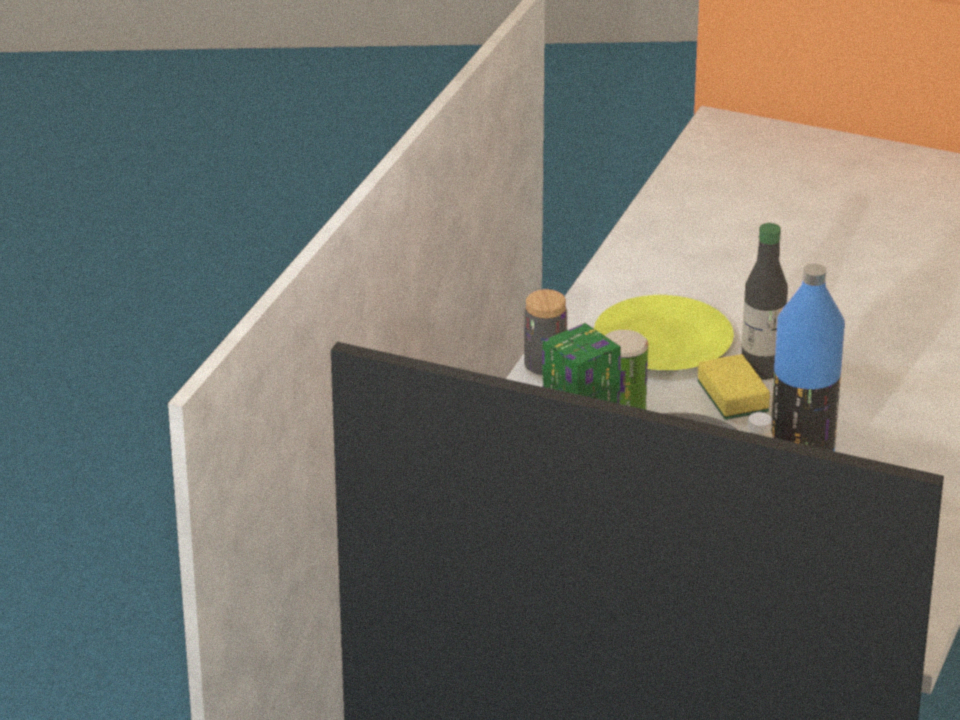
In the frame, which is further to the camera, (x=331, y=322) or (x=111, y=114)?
(x=111, y=114)

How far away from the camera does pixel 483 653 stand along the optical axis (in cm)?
363.7

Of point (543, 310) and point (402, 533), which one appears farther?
point (543, 310)

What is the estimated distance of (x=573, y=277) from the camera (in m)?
6.040

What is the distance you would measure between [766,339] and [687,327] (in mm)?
177

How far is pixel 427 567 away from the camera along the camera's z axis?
3598 mm

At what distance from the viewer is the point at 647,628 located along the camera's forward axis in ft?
11.525

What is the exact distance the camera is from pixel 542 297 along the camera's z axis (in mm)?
4071

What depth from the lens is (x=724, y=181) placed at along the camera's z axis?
179.90 inches

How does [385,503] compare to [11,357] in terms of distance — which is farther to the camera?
[11,357]

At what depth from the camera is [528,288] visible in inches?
198.84

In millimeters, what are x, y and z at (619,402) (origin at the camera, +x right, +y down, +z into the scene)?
(191, 58, 3974)

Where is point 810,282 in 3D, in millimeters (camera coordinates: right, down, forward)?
(426, -100, 3746)

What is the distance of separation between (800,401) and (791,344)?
0.086 metres

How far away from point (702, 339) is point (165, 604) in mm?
1368

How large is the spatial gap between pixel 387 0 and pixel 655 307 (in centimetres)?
277.0

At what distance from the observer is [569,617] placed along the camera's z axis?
3.551 metres

